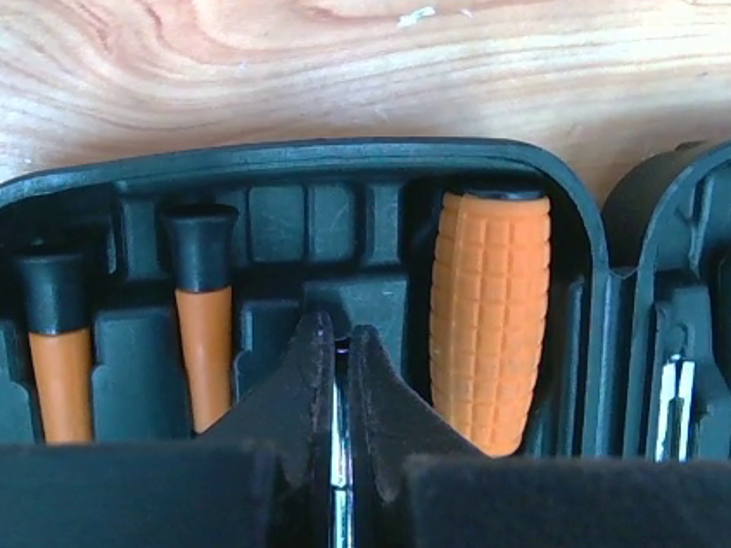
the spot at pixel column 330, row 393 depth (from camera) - 103 millimetres.
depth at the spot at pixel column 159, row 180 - 128 millimetres.
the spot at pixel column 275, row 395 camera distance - 99 millimetres.
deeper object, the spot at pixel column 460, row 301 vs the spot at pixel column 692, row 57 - The spot at pixel column 692, row 57.
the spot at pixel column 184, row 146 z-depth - 150 millimetres.
